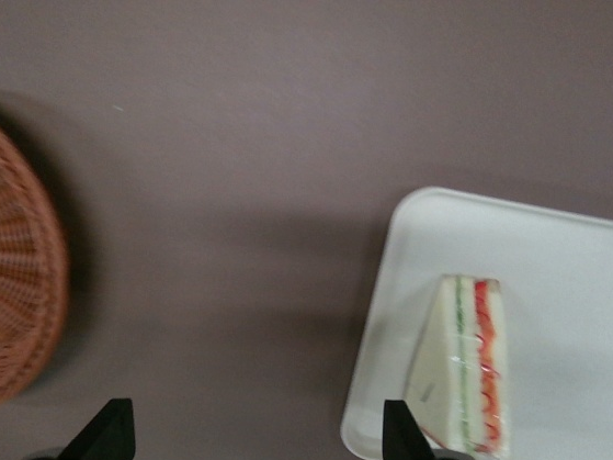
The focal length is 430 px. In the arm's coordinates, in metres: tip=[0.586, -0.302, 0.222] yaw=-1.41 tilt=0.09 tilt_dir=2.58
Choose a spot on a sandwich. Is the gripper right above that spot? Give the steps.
Sandwich: at (466, 368)
Going straight down, the gripper lands at: (293, 270)
Error right in the image ≈ 0.134 m
Error up in the image ≈ -0.059 m
Image right, in the arm's axes = (cos(yaw), sin(yaw)) = (cos(-1.41), sin(-1.41)) = (0.160, -0.987)
Image up, in the arm's axes = (-sin(yaw), cos(yaw)) = (0.987, 0.160)
Move = error right × image right + error up × image up = 0.134 × (0.160, -0.987) + (-0.059) × (0.987, 0.160) = (-0.037, -0.142) m
Target = tip + move = (0.586, -0.302) + (-0.037, -0.142) = (0.549, -0.444) m
Length of the move = √((-0.037)² + (-0.142)²) = 0.147 m
Lined up (within 0.02 m)? 0.147 ≥ 0.02, so no
